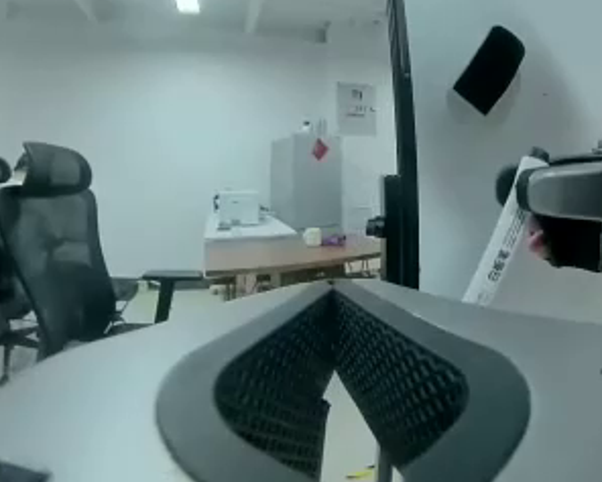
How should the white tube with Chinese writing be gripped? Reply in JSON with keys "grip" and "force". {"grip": "across its narrow width, near the middle", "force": "gentle but firm"}
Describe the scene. This is an indoor room with white walls, seen past the open jaws of a gripper. A dark mesh-backed chair is on the left, and a table and a grey cabinet stand towards the back. On the right, a black object rests against a white upright surface, near a white tube with Chinese writing.
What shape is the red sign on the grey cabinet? It is a diamond, like a square standing on one corner.
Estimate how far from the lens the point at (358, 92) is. approx. 320 cm
